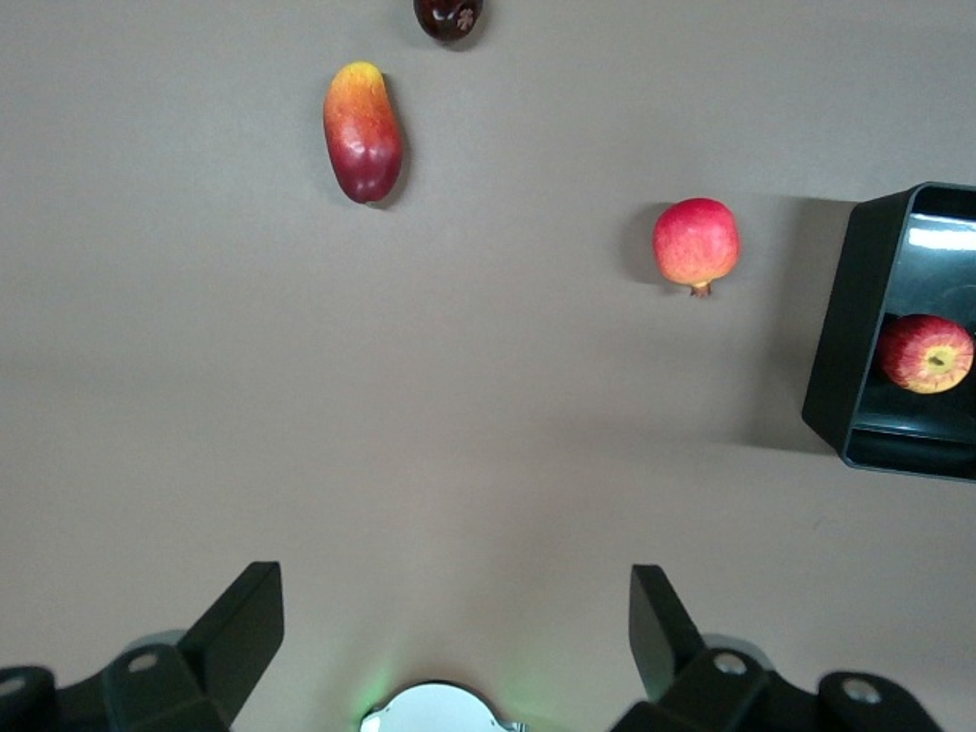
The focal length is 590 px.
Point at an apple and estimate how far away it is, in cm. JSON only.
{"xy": [924, 353], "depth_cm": 52.2}
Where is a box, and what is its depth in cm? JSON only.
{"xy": [854, 330], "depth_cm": 52.3}
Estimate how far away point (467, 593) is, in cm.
67.8
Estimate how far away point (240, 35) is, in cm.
55.4
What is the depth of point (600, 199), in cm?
57.0
